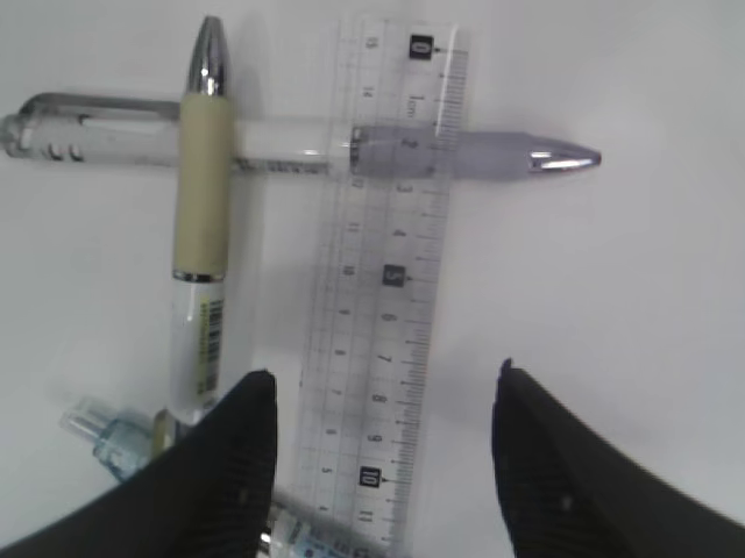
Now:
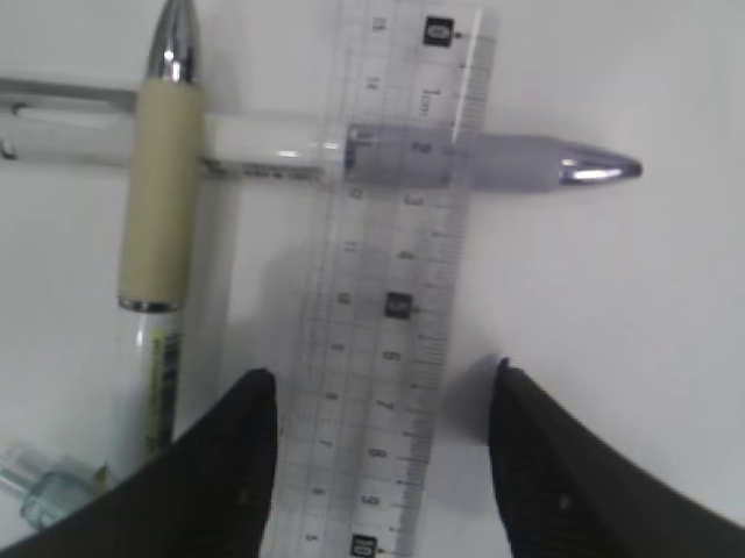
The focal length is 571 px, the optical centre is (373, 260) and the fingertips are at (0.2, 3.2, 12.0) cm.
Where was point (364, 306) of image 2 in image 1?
[366, 276]
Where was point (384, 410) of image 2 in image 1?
[384, 363]
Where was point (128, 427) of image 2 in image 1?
[182, 375]
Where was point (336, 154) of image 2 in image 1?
[343, 151]
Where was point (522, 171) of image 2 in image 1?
[495, 162]
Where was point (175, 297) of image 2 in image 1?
[217, 270]
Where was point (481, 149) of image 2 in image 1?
[460, 144]
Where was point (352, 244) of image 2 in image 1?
[355, 225]
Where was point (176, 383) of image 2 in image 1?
[219, 340]
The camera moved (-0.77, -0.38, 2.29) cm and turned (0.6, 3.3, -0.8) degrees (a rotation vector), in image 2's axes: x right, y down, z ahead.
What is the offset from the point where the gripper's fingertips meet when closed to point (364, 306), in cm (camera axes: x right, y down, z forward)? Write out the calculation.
Match in image 1: (366, 276)
Lens distortion: small
Corrected for the turn = (366, 276) rotated by (-0.6, -3.3, 0.8) degrees = (333, 282)
Parallax in x = 333 - 364 = -31 px
Pixels from centre = 333 - 373 = -40 px
Depth = (focal length · move right - pixels from centre · move ahead) / parallax = (571 · (-0.77) - (-40) · 2.29) / (-31) = (-439.67 - (-91.6)) / (-31) = -348.07 / (-31) = 11.2 cm
Right of the camera = (x - centre x) · depth / focal length = (364 - 373) · 11.2 / 571 = -0.2 cm
Down from the camera = (y - centre y) · depth / focal length = (306 - 260) · 11.2 / 571 = 0.9 cm
From the fingertips = (right, down, depth) - fingertips = (-0.2, 0.9, 11.2) - (0.2, 3.2, 12.0) = (-0.4, -2.3, -0.8) cm
Between the fingers? no
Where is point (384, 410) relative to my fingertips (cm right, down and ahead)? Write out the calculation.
Match in image 1: (384, 363)
Lens distortion: small
Corrected for the turn = (384, 363) rotated by (-0.6, -3.3, 0.8) degrees = (350, 369)
Parallax in y = 369 - 410 = -41 px
Pixels from centre = 369 - 260 = 109 px
Depth = (focal length · move down - pixels from centre · move ahead) / parallax = (571 · (-0.38) - 109 · 2.29) / (-41) = (-216.98 - 249.61) / (-41) = -466.59 / (-41) = 11.4 cm
Right of the camera = (x - centre x) · depth / focal length = (384 - 373) · 11.4 / 571 = 0.2 cm
Down from the camera = (y - centre y) · depth / focal length = (410 - 260) · 11.4 / 571 = 3.0 cm
From the fingertips = (right, down, depth) - fingertips = (0.2, 3.0, 11.4) - (0.2, 3.2, 12.0) = (0.0, -0.2, -0.6) cm
Between the fingers? yes
